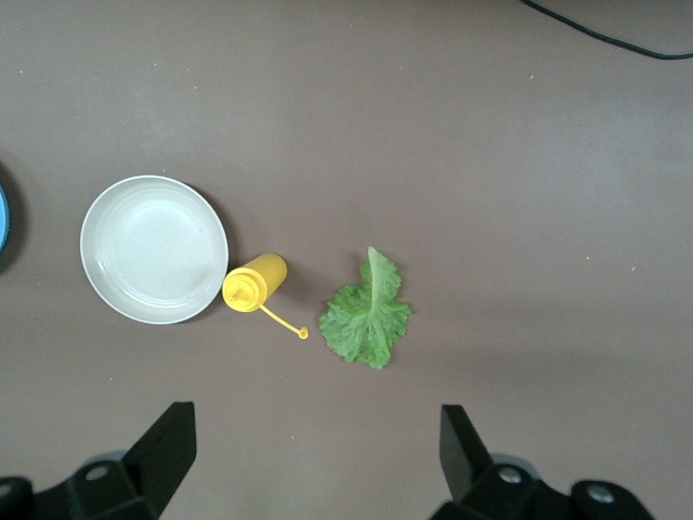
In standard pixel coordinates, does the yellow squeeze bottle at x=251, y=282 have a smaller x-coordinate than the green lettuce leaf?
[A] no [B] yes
[B] yes
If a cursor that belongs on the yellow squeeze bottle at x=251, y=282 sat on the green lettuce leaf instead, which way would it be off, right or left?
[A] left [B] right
[B] right
